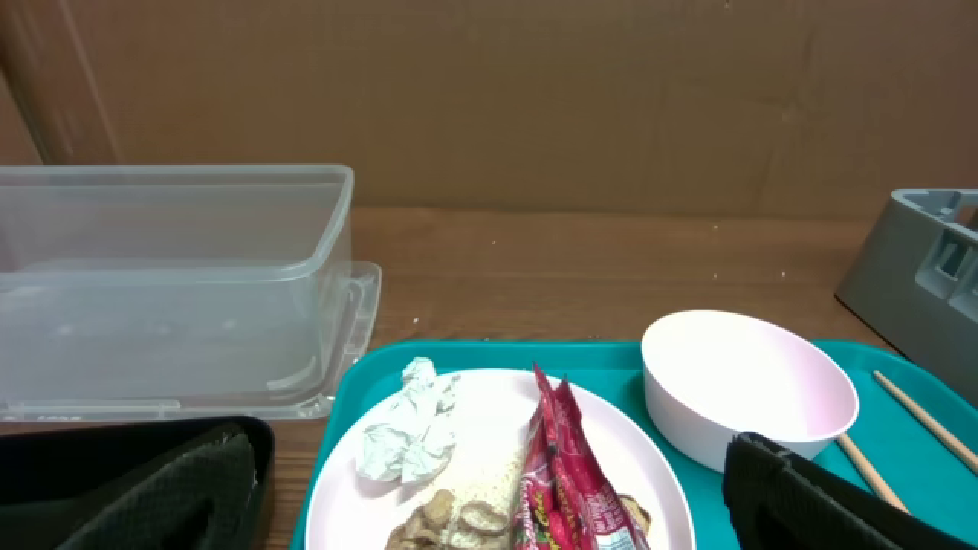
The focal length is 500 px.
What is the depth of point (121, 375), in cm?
30.4
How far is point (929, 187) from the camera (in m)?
0.599
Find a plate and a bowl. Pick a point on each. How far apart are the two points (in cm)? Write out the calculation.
Plate: at (358, 506), depth ~ 25.3 cm
Bowl: at (741, 376), depth ~ 34.2 cm
Gap across the image ~ 24.7 cm
Depth gap = 34.2 - 25.3 = 8.9 cm
Distance = sqrt(gap across the image**2 + depth gap**2) = sqrt(24.7**2 + 8.9**2) = 26.3 cm
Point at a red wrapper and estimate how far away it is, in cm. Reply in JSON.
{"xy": [572, 514], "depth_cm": 22.0}
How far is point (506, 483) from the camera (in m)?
0.258
